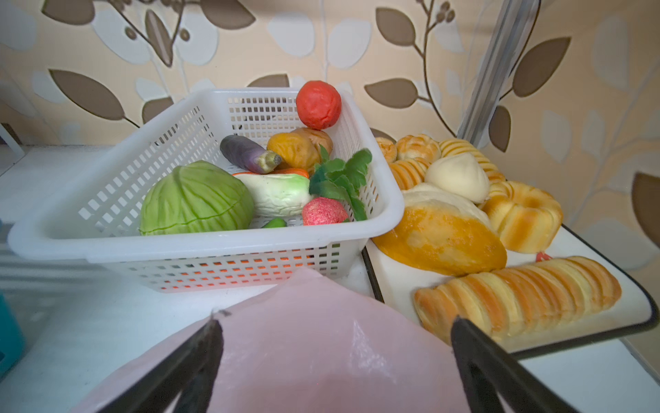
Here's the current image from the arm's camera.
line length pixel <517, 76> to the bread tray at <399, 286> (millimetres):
417
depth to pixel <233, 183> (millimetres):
222
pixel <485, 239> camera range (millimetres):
229
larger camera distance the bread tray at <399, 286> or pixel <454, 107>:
pixel <454, 107>
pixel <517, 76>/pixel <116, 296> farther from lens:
pixel <517, 76>
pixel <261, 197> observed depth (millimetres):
263
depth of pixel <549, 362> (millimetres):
191
